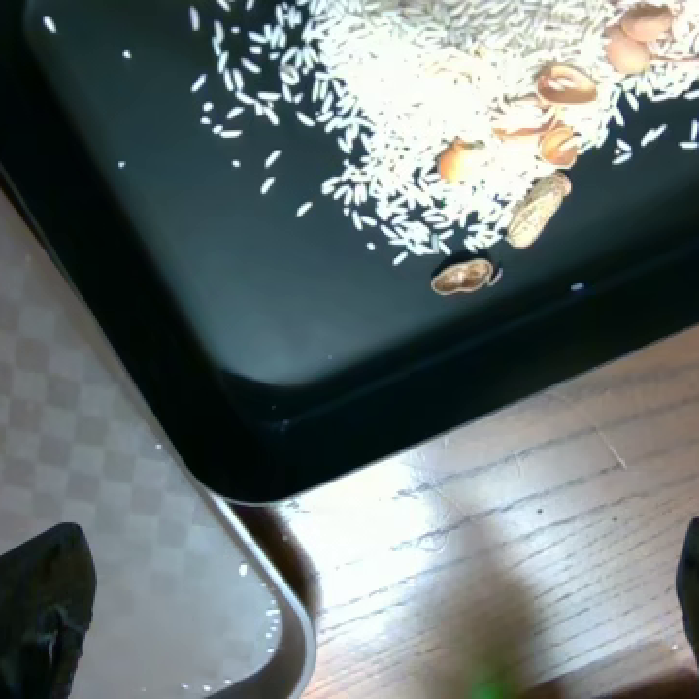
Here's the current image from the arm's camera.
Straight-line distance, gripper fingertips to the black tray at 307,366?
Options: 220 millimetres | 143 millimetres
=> 143 millimetres
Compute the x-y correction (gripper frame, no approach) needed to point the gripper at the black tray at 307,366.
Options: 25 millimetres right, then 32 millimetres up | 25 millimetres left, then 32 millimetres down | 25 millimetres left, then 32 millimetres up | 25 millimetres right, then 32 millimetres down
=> 25 millimetres left, then 32 millimetres down
